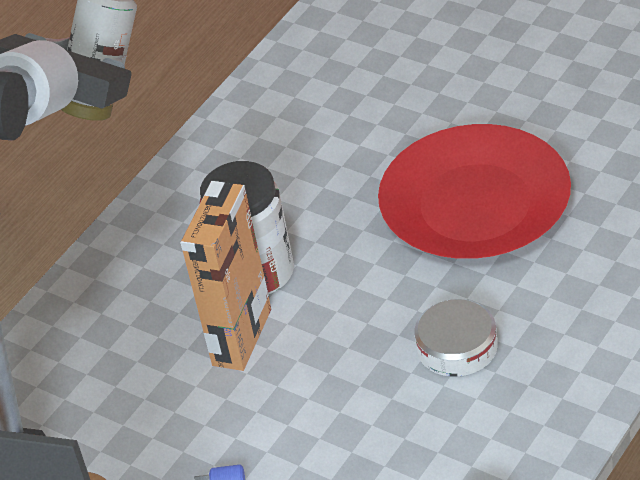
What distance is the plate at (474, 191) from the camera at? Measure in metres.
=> ~2.30 m
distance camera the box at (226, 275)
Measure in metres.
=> ~2.07 m
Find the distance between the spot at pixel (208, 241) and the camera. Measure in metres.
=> ~2.03 m
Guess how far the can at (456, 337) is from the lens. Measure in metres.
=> ~2.10 m
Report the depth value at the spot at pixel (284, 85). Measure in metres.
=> ~2.47 m
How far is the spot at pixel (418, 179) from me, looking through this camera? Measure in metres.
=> ~2.31 m
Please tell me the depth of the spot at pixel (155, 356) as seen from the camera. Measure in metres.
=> ~2.19 m
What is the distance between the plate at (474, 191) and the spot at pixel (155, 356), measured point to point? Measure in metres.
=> ~0.41 m
